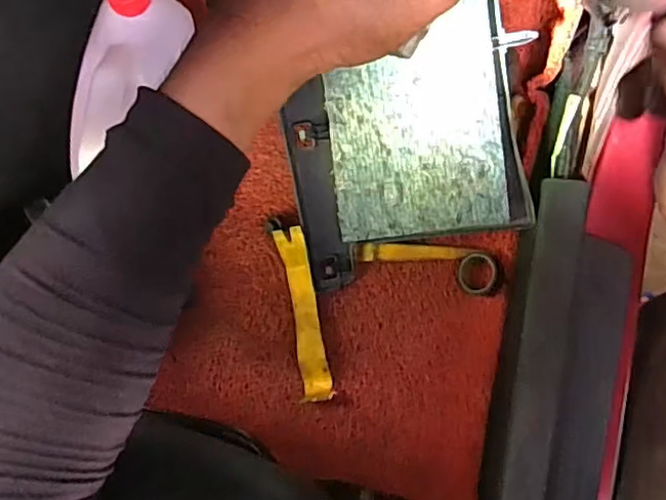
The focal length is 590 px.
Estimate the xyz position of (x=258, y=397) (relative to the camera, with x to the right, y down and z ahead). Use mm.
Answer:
(-74, 147, 589)

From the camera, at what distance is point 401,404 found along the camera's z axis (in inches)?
23.29

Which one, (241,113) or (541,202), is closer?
(241,113)

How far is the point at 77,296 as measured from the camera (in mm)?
212

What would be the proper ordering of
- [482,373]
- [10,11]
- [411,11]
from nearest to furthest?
[411,11]
[10,11]
[482,373]

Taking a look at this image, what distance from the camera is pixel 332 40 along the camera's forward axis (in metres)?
0.20

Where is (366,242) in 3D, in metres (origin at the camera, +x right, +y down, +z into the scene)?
(0.034, -0.008, 0.602)

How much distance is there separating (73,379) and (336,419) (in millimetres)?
398

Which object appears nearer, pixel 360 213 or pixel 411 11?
pixel 411 11

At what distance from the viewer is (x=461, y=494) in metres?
0.56

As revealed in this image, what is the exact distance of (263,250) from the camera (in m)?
0.61

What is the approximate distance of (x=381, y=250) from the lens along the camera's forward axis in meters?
0.60

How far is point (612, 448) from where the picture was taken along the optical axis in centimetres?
54.0

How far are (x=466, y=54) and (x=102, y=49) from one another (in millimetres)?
332

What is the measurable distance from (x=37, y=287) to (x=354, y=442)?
1.397 ft

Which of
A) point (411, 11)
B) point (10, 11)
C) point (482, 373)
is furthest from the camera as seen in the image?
point (482, 373)

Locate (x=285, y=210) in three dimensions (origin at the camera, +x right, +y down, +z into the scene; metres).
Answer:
(-0.050, -0.041, 0.620)

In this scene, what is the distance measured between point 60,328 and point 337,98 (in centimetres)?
43.4

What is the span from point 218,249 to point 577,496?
1.348ft

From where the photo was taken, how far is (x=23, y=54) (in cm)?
53.0

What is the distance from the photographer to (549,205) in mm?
549

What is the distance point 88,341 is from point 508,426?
0.42 meters

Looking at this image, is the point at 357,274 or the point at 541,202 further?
the point at 357,274
